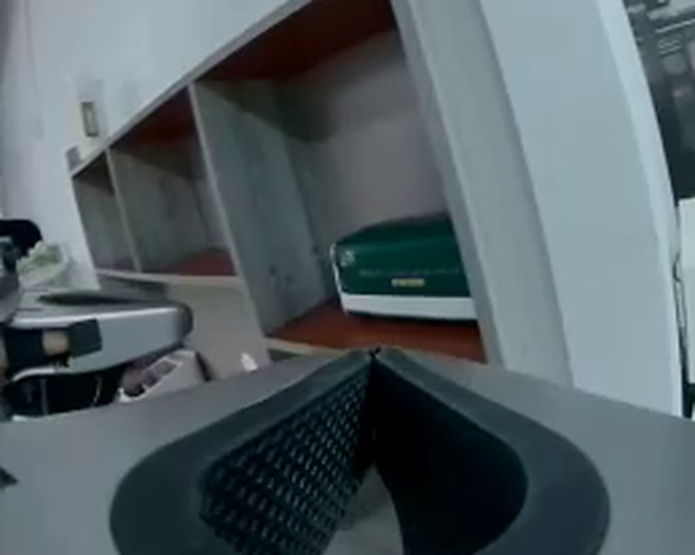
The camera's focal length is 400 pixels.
depth of the point at (197, 17): 0.52 m
the point at (433, 347) vs the point at (199, 368) nearer camera: the point at (433, 347)
estimated 3D distance, the point at (433, 347) to the point at (197, 17): 0.57 m
